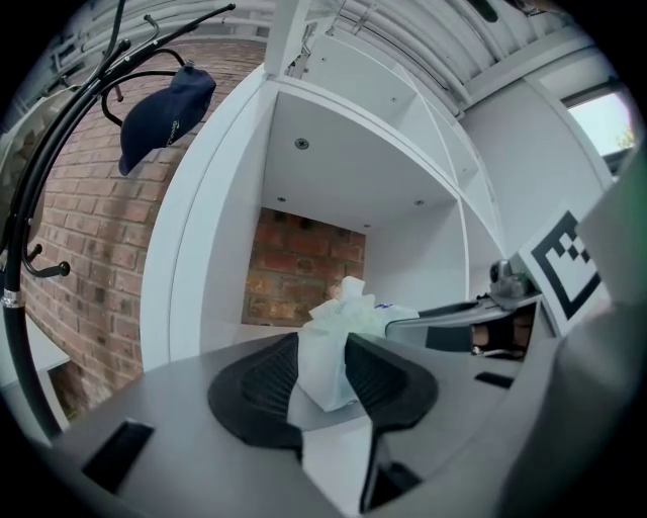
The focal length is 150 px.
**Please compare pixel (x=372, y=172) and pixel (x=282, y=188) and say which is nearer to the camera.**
Pixel (x=372, y=172).

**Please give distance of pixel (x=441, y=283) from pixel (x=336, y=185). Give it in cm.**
Approx. 20.7cm.

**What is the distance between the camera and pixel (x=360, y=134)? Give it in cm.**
Approx. 11.7cm.

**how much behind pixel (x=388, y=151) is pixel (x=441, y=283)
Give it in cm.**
Approx. 5.7cm.

